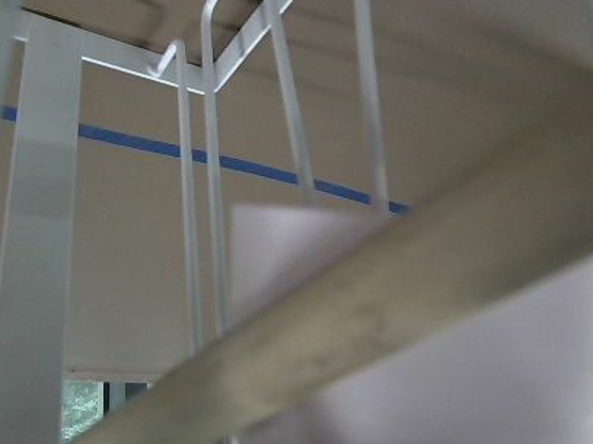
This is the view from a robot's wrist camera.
From the lens, pixel (402, 222) is about 7.0 cm away.
From where the picture was taken, pixel (171, 220) is about 40.7 cm away.
From the look of it, pixel (350, 40) is 28.4 cm from the camera.
